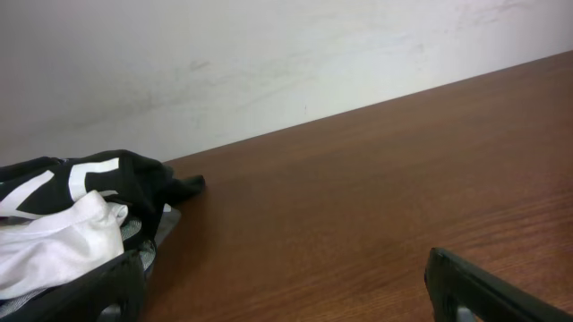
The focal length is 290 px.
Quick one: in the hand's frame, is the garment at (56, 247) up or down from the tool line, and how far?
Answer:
Go 99 millimetres down.
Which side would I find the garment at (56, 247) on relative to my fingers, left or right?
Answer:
Left, I think.
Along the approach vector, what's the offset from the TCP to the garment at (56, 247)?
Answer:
114 millimetres or so.
